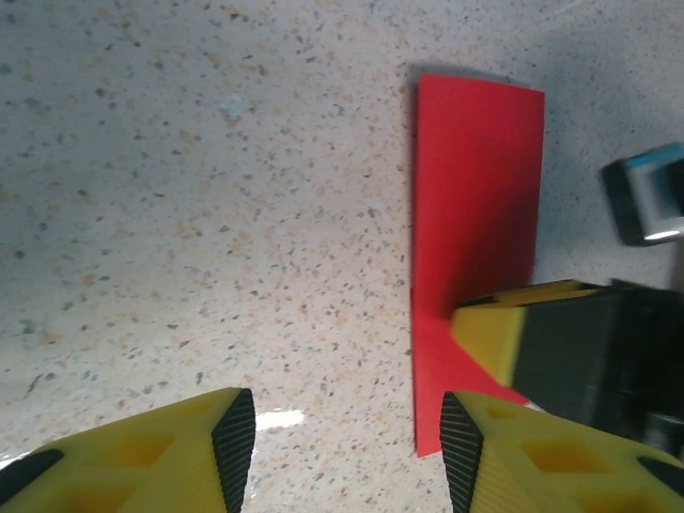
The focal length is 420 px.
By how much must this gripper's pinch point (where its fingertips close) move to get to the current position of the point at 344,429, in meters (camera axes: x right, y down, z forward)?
(0.000, 0.045, 0.097)

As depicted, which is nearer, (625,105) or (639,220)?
(639,220)

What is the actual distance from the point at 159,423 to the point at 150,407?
0.259 feet

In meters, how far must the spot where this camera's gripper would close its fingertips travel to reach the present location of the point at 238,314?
0.074

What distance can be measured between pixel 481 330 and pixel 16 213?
0.177 metres

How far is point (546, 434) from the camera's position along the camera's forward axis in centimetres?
6.8

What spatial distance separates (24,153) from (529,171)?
9.22 inches

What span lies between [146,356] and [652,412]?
18.9 cm

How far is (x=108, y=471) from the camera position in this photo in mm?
58

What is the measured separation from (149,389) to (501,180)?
19.7cm

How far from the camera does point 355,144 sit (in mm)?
177

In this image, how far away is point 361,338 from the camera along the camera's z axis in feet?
0.625

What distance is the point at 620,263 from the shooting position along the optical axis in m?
0.349

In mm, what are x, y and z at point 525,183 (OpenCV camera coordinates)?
(106, -42, 239)

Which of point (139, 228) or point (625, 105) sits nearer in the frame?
point (139, 228)

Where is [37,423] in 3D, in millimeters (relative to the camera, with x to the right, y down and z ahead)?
(-89, 49, 121)

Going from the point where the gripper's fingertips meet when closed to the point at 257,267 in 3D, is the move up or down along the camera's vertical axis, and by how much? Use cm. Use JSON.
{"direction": "up", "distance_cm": 3.0}

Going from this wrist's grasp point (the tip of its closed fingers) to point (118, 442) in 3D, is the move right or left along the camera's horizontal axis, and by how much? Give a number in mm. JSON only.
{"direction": "left", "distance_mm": 37}

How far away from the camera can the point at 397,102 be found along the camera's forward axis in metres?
0.188

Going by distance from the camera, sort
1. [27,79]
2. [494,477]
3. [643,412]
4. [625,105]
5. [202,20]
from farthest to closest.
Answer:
[625,105] > [643,412] > [202,20] > [27,79] > [494,477]

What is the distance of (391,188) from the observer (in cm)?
19.1

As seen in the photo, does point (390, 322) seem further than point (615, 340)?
Yes

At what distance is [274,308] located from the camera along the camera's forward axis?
163 millimetres

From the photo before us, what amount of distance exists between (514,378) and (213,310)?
0.126 m

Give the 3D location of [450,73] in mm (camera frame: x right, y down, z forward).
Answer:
(54, -91, 206)

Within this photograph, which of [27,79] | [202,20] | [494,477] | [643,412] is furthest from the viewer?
[643,412]

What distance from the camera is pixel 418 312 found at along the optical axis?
20.8 centimetres
